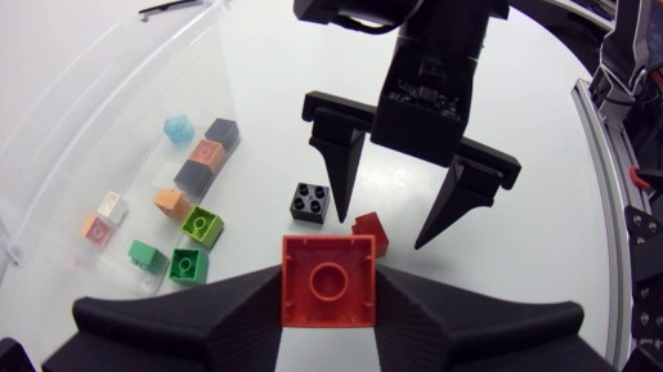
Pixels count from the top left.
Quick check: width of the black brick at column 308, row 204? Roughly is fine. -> The black brick at column 308, row 204: about 3 centimeters.
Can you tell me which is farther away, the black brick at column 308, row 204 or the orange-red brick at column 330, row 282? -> The black brick is the more distant one.
